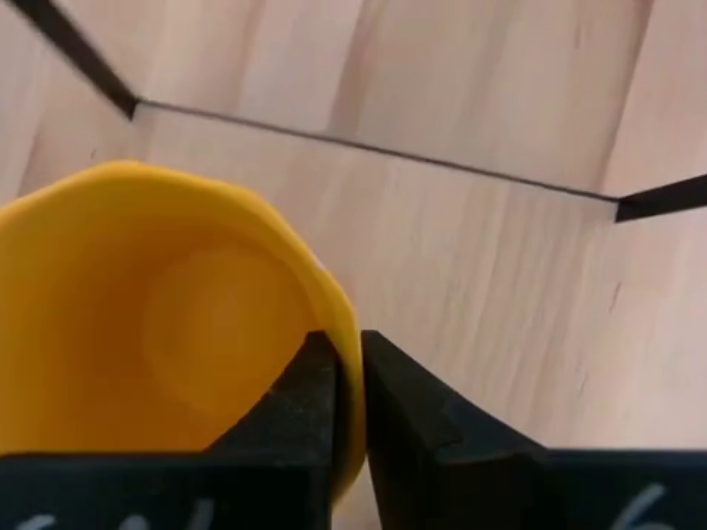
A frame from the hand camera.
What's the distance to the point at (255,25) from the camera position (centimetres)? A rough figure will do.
23 cm

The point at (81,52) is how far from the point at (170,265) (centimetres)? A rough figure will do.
7 cm

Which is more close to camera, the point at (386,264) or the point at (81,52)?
the point at (81,52)

